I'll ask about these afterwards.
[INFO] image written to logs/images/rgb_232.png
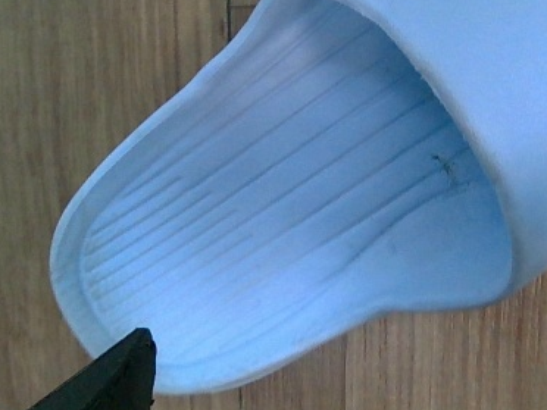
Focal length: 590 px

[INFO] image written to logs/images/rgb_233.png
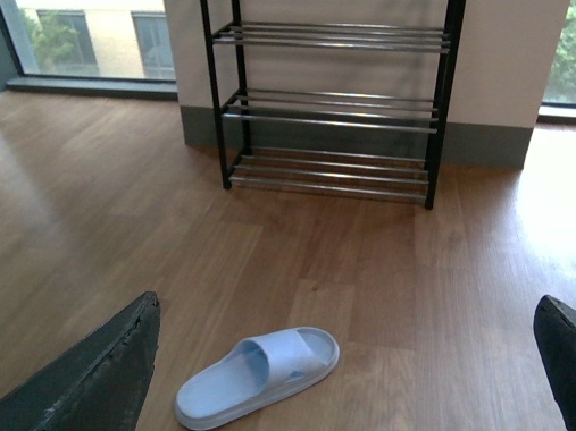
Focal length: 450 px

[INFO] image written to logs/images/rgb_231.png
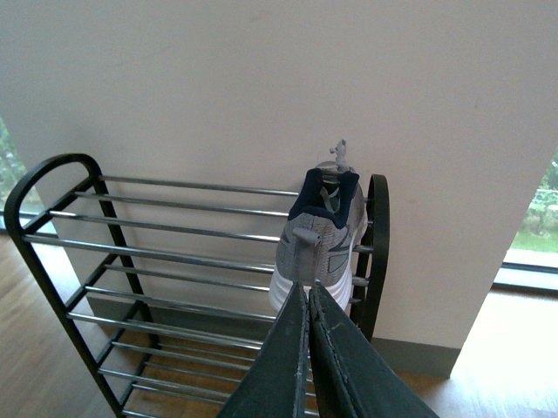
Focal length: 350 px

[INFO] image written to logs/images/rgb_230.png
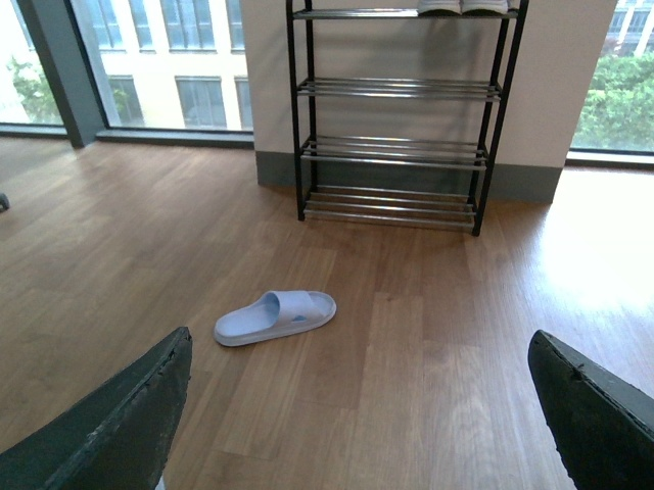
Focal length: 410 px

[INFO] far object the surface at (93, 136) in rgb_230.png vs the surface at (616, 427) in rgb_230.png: The surface at (93, 136) in rgb_230.png.
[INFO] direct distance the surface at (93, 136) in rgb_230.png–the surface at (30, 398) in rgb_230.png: 143.6 cm.
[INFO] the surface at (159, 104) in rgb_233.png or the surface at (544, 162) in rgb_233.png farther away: The surface at (159, 104) in rgb_233.png.
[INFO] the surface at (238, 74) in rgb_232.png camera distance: 16.1 cm.
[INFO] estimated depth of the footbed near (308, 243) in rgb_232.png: 16.7 cm.
